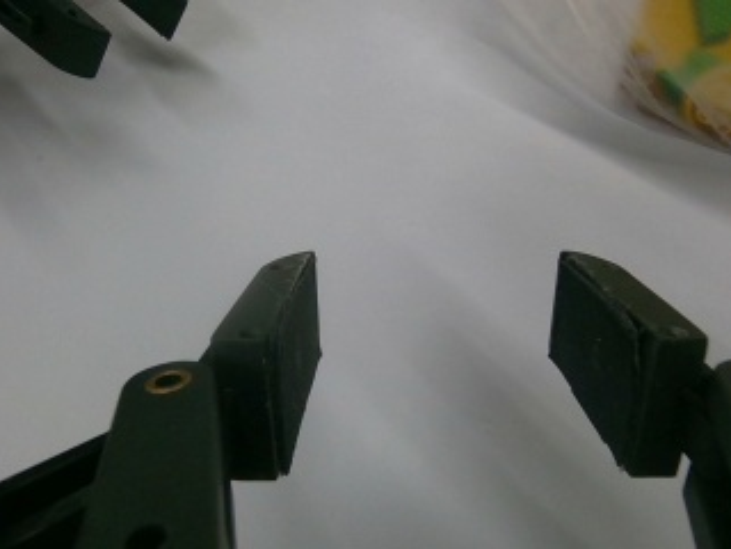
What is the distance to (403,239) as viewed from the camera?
17.2 centimetres

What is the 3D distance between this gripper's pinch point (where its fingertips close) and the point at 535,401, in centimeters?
4.6

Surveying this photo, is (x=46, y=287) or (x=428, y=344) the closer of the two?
(x=428, y=344)

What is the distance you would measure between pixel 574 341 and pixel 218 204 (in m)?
0.151

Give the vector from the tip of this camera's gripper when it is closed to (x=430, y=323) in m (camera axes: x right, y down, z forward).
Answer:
(0.002, 0.009, 0.042)

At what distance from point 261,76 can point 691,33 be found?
17.7 centimetres

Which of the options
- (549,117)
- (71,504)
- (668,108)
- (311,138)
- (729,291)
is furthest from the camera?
(311,138)

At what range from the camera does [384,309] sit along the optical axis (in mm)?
160

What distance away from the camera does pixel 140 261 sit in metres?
0.195

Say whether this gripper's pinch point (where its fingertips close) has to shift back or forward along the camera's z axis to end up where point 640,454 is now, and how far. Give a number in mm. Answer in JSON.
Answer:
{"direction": "back", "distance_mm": 36}

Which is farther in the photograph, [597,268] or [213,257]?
[213,257]

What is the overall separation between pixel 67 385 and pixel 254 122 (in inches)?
4.93

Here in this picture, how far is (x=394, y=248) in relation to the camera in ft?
0.561

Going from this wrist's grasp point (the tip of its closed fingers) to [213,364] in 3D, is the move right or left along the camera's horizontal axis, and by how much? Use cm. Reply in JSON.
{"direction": "left", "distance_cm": 4.0}

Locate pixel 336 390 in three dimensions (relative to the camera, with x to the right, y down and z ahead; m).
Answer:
(-0.008, 0.034, 0.149)

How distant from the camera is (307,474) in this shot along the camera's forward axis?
138 millimetres

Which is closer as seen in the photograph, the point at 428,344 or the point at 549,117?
the point at 428,344

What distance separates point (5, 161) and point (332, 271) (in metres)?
0.183

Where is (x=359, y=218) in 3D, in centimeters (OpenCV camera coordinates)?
(-0.2, -2.0, 18.1)

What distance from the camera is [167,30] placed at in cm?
24.3

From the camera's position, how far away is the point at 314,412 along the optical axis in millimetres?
147

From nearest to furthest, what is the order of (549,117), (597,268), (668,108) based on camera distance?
1. (597,268)
2. (668,108)
3. (549,117)

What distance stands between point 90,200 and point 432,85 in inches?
6.03

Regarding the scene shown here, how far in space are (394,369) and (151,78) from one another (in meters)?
0.203

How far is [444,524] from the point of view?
0.404 feet

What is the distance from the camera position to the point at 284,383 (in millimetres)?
75

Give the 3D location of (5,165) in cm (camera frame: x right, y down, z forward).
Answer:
(-16.8, -5.1, 24.6)
